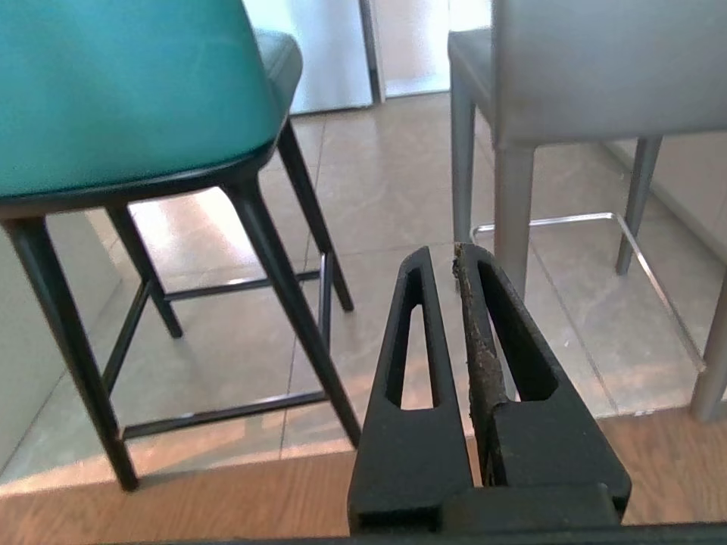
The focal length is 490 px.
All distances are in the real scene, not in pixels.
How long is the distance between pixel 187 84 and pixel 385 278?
82.5 cm

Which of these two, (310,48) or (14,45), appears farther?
(310,48)

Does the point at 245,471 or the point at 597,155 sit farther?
the point at 597,155

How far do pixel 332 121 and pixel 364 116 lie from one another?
14.7 cm

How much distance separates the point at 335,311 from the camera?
1.172 metres

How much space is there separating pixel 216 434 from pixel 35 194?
0.560m

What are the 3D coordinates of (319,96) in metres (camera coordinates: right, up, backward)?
(-0.194, 0.797, -2.235)

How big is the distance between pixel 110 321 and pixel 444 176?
1.070 metres

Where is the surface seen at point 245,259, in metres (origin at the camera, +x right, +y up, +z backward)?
(-0.323, 0.037, -1.402)

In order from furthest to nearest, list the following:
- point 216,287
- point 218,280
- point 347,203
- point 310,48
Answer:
point 310,48
point 347,203
point 218,280
point 216,287

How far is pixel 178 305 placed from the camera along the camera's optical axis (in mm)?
1278

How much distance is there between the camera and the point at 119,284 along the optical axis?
4.563 ft

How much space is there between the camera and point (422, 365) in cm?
100.3

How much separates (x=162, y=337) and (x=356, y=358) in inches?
18.71

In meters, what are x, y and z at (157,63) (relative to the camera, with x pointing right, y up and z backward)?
(-0.183, 0.188, -0.458)

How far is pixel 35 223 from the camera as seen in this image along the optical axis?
633 mm

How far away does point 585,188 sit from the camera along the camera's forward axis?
57.51 inches

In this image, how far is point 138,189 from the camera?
54.8 centimetres

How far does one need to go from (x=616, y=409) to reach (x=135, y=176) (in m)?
0.827

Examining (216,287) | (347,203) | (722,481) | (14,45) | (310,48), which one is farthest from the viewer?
(310,48)

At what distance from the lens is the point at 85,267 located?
126.9 cm

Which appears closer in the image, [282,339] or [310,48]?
[282,339]

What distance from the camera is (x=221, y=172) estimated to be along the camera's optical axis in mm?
557
